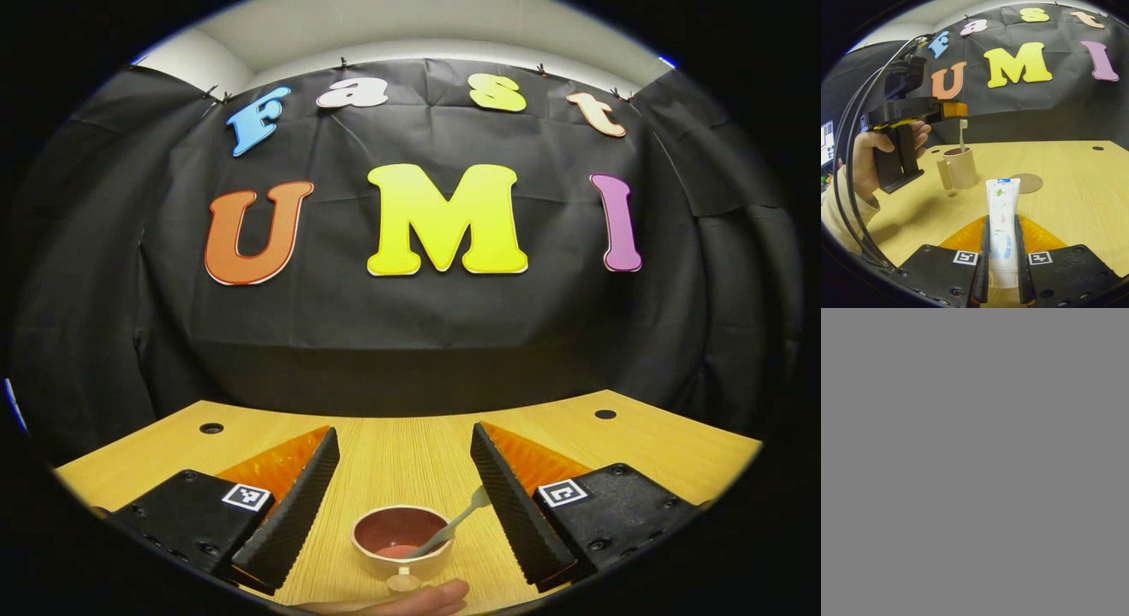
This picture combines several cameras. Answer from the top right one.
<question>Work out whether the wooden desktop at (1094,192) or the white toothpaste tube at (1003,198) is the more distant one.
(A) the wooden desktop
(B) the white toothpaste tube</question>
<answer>(A) the wooden desktop</answer>
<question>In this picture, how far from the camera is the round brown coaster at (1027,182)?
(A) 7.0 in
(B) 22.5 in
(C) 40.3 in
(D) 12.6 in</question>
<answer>(D) 12.6 in</answer>
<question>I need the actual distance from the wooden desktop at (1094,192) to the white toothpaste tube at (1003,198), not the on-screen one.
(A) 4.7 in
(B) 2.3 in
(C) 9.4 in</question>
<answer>(C) 9.4 in</answer>
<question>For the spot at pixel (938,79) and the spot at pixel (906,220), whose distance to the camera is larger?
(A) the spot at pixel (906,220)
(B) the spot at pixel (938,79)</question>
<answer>(B) the spot at pixel (938,79)</answer>
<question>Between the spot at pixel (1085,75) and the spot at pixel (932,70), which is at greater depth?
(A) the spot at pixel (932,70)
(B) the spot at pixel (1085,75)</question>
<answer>(A) the spot at pixel (932,70)</answer>
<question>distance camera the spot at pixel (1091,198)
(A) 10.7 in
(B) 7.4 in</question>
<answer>(B) 7.4 in</answer>
